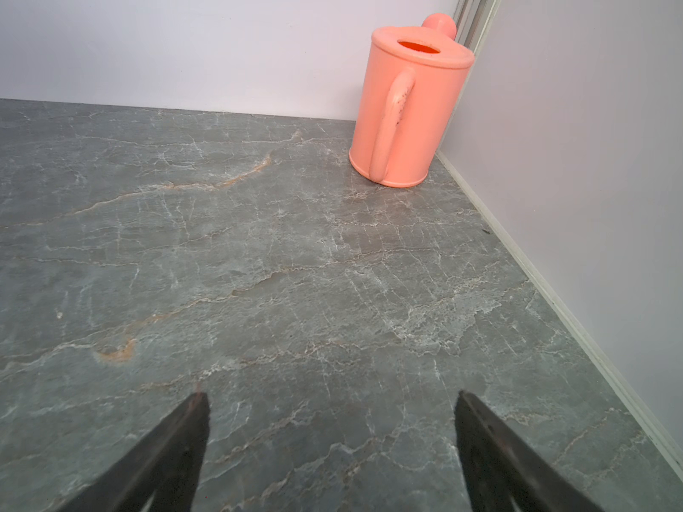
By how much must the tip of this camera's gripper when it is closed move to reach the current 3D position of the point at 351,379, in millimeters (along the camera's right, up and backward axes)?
(10, -19, -76)

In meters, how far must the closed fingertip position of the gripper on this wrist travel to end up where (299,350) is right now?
0.085

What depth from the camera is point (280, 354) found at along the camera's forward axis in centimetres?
17.4

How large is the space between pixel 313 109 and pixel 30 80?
0.323 meters

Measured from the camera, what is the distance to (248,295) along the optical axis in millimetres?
195

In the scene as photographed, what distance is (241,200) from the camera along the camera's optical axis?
10.15 inches

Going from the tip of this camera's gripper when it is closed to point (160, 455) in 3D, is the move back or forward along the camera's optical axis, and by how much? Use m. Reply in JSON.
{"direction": "back", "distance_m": 0.028}

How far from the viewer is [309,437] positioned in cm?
14.9

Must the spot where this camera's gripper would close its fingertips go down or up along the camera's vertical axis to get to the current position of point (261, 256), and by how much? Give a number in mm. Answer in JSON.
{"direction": "up", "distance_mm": 49}

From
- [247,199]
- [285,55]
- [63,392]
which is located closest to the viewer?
[63,392]

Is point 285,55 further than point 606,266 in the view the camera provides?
Yes

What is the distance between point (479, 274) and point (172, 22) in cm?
40.1

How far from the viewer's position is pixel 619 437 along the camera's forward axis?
0.588ft

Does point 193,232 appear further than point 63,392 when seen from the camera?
Yes

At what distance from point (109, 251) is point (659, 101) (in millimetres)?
400

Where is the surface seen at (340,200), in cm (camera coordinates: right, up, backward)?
(-0.2, 5.1, -28.2)

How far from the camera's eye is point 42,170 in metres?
0.240

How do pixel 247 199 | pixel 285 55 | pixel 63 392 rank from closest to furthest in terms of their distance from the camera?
pixel 63 392
pixel 247 199
pixel 285 55

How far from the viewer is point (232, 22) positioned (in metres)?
0.318

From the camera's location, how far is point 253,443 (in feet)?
0.469

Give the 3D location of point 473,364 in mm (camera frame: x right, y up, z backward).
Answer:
(85, -66, -192)

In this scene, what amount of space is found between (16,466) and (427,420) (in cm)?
19.6

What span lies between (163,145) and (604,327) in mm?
434

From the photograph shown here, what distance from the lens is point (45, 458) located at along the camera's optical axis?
12.4 cm

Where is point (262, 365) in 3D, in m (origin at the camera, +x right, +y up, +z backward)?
(-0.047, -0.060, -0.168)

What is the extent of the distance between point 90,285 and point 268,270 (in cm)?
11.5

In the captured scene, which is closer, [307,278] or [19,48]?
[307,278]
